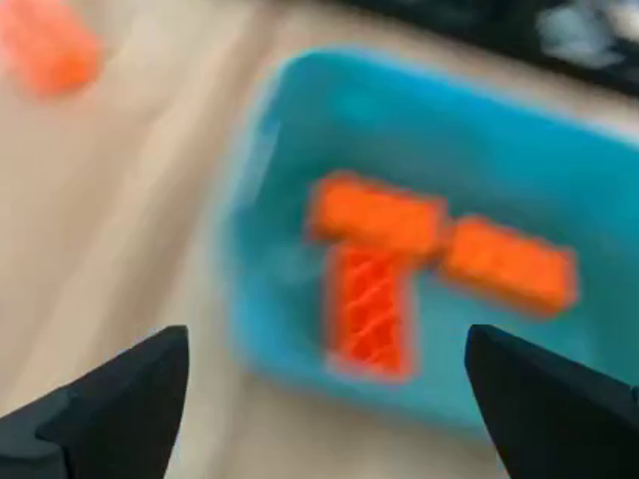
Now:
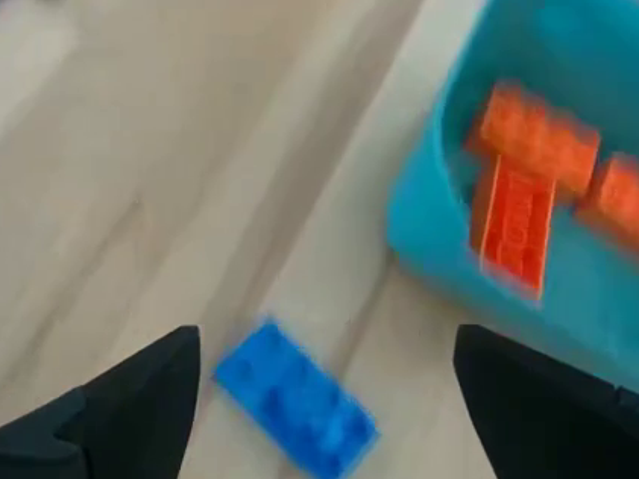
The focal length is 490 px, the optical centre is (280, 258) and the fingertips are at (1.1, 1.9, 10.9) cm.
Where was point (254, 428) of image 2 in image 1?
out of view
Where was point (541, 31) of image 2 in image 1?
[354, 122]
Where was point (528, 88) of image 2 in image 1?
[362, 175]
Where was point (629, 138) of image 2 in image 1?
[470, 198]
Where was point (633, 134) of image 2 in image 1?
[472, 193]
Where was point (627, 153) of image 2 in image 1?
[476, 213]
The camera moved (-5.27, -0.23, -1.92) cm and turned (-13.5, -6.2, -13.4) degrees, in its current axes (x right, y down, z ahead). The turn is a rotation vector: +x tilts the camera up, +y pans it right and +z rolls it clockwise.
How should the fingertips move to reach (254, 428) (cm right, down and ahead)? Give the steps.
In image 1: out of view, so can't triangulate
Depth by eye: about 19.6 cm
Right of the camera = (x - centre x) * depth / focal length = (254 - 280) * 19.6 / 490 = -1.0 cm
Down from the camera = (y - centre y) * depth / focal length = (428 - 258) * 19.6 / 490 = 6.8 cm
From the fingertips = (right, down, depth) - fingertips = (-1.0, 6.8, 19.6) - (1.1, 1.9, 10.9) = (-2.1, 4.9, 8.7) cm
Would closing now pinch that exact spot? no
